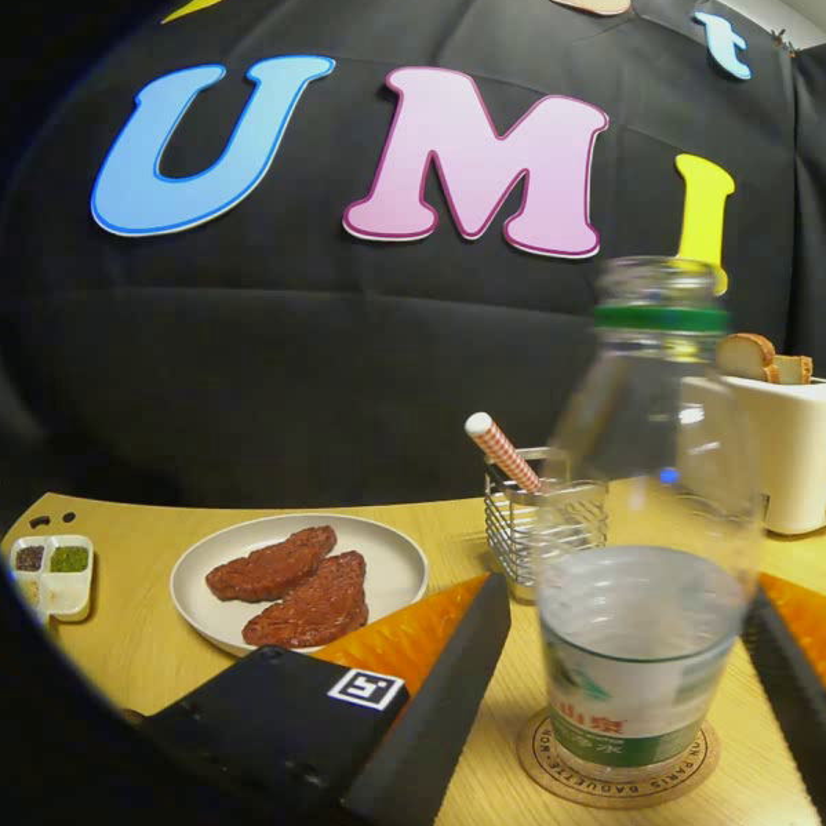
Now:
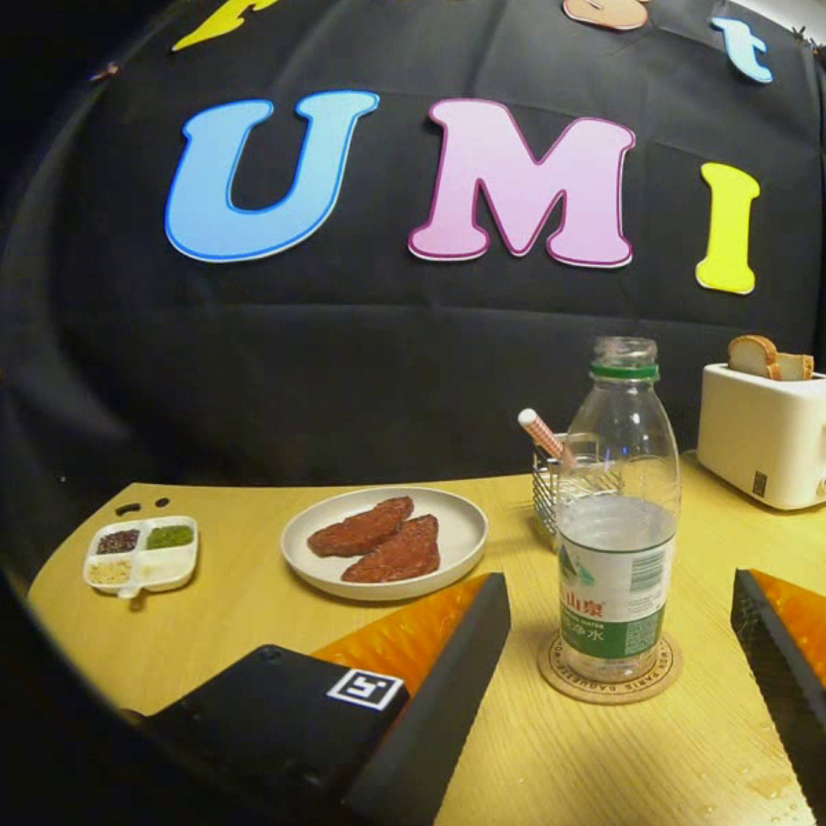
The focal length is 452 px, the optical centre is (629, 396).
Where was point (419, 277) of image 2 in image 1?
[355, 260]
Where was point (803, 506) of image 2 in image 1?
[810, 529]
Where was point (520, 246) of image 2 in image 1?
[473, 228]
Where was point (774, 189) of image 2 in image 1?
[748, 187]
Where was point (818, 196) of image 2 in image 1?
[791, 198]
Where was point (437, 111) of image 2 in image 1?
[395, 77]
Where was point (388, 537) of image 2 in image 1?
[302, 579]
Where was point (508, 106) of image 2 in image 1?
[473, 78]
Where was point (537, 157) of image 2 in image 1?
[499, 132]
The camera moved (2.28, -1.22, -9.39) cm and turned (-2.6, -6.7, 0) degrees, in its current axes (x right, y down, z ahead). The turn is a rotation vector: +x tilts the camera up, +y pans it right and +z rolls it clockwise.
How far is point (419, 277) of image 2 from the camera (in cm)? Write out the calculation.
Same point in image 1: (355, 260)
Lens distortion: too large to triangulate
Depth ≈ 50.8 cm
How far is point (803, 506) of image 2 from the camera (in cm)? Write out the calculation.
Same point in image 1: (810, 529)
Lens distortion: too large to triangulate
Depth ≈ 47.3 cm
